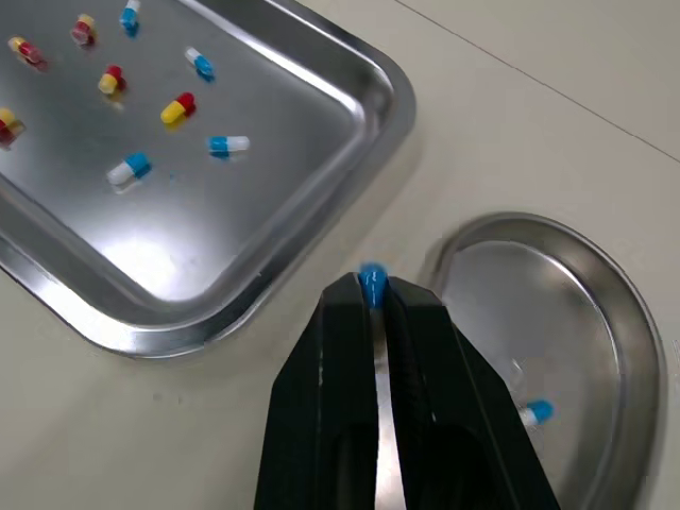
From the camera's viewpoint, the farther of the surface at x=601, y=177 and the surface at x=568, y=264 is the surface at x=601, y=177.
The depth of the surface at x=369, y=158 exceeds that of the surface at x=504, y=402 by 139 mm.
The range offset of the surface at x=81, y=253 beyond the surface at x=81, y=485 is 34 mm.
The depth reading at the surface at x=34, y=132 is 213 mm.
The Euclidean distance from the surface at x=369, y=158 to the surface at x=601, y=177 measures 153 mm.
